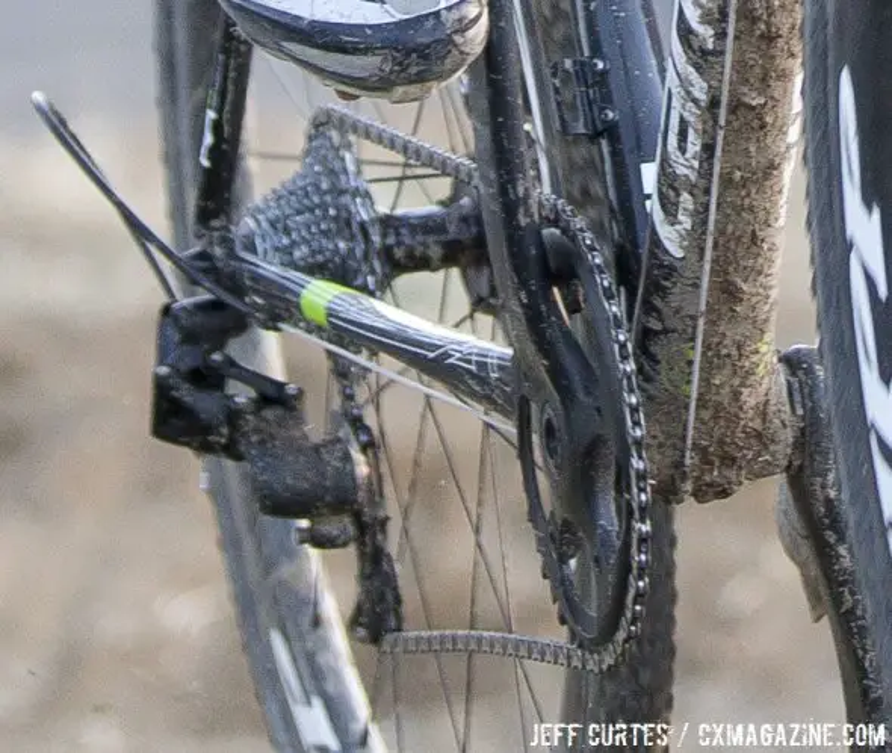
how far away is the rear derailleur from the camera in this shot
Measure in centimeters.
102.9 cm.

